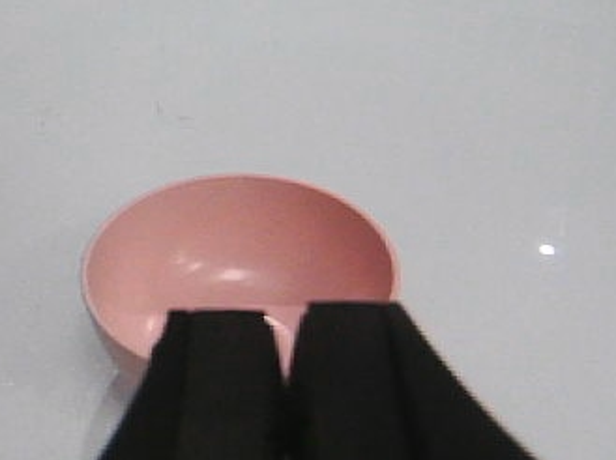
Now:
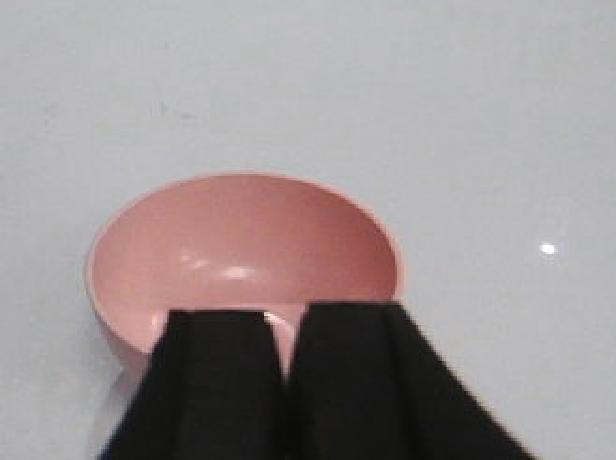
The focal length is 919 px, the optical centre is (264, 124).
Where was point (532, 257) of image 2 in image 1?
[530, 257]
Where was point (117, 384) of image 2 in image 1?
[112, 387]
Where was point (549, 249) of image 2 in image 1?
[548, 250]
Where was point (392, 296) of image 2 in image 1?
[389, 296]
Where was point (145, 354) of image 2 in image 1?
[141, 356]
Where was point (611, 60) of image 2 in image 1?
[608, 61]
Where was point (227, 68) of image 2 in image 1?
[224, 70]
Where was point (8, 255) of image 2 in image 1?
[4, 258]
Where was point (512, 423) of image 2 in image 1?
[509, 425]
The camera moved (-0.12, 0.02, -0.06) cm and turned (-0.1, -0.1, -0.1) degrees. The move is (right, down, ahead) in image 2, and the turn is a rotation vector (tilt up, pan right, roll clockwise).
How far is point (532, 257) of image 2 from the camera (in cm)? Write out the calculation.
Same point in image 1: (530, 257)
Lens distortion: small
Corrected for the turn = (530, 257) rotated by (0.1, 0.1, 0.1) degrees = (531, 256)
Disparity in x = 531 - 532 = -1 px, too small to triangulate
Depth by eye ≈ 49.6 cm
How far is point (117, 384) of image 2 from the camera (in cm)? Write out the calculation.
Same point in image 1: (112, 387)
Lens distortion: small
Corrected for the turn = (112, 387) rotated by (0.1, 0.1, 0.1) degrees = (113, 385)
Disparity in x = 113 - 117 = -4 px, too small to triangulate
Depth by eye ≈ 40.8 cm
